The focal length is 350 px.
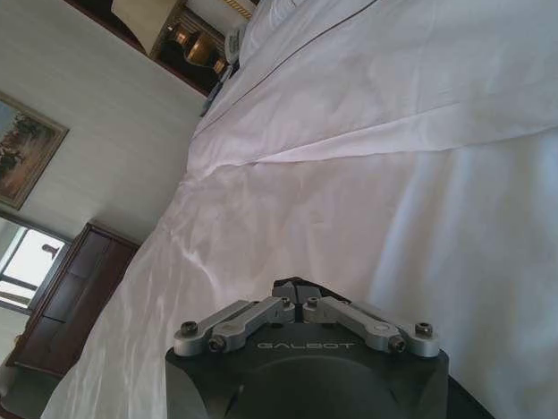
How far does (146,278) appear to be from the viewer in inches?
41.67

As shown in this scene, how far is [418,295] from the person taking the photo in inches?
9.73

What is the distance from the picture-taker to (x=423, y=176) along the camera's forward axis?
294 mm

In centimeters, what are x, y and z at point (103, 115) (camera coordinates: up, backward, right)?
(82.8, -308.0, -155.5)

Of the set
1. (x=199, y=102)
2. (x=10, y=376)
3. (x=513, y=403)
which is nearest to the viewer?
(x=513, y=403)

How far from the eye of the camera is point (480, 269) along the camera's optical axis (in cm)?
22.1

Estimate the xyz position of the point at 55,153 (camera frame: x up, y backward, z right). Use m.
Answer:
(0.474, -2.937, -1.890)

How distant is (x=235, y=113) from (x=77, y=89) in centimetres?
284.4

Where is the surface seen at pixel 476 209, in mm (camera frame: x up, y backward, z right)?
(0, -242, 137)

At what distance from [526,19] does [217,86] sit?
208.3cm

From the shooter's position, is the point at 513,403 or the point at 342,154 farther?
the point at 342,154

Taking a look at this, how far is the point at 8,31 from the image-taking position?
2.785m

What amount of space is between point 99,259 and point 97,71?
165.2cm

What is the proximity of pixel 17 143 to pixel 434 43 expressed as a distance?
3.416 meters

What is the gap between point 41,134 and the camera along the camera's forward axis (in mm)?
2886

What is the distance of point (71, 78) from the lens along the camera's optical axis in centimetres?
297.0

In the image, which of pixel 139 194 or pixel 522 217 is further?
pixel 139 194

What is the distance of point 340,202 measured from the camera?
1.204 feet

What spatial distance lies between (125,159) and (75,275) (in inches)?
43.60

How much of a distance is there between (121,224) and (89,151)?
0.689 metres

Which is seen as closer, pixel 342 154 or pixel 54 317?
pixel 342 154

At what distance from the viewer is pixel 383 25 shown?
37.6 centimetres

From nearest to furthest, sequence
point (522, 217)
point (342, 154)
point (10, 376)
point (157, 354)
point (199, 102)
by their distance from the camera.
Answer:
point (522, 217)
point (342, 154)
point (157, 354)
point (10, 376)
point (199, 102)
